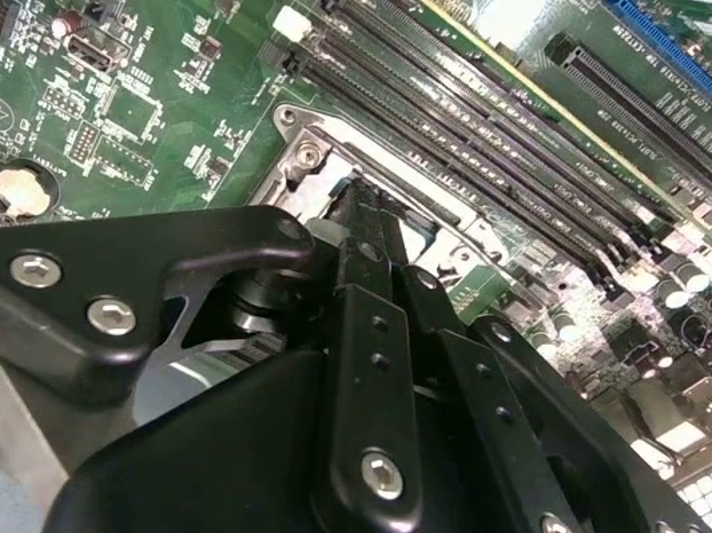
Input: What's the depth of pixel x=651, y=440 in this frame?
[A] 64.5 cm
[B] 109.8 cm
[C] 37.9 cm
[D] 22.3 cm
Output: [D] 22.3 cm
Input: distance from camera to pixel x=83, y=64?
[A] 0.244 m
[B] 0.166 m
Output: [B] 0.166 m
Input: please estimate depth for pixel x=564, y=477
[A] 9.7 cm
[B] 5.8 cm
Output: [A] 9.7 cm
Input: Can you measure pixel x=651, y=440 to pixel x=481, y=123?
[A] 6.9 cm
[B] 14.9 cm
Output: [B] 14.9 cm
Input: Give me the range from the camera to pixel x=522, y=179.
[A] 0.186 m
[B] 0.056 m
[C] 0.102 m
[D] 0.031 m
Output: [A] 0.186 m
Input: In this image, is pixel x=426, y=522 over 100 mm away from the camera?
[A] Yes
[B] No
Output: [B] No
